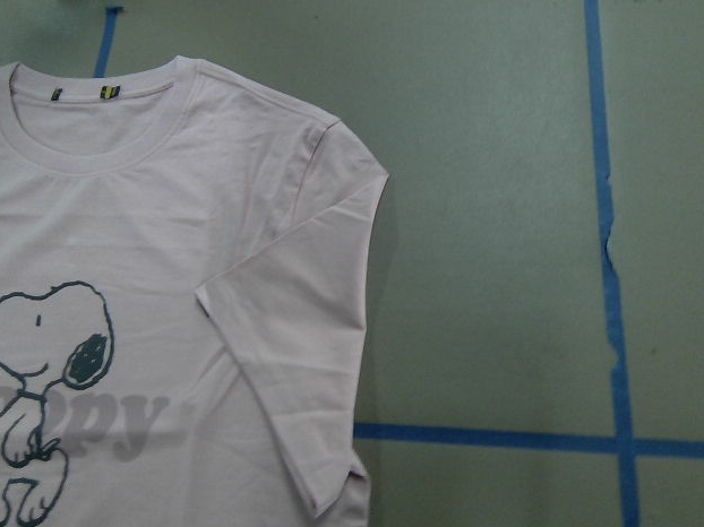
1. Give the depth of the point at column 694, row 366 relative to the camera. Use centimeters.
Its depth is about 31.6 cm.
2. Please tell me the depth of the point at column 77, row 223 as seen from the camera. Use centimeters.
It's roughly 40.8 cm from the lens.
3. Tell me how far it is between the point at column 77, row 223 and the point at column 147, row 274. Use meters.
Approximately 0.077 m.
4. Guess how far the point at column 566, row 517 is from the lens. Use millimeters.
Maybe 304 mm.
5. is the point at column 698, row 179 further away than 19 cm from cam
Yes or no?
Yes
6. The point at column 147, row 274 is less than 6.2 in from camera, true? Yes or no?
No
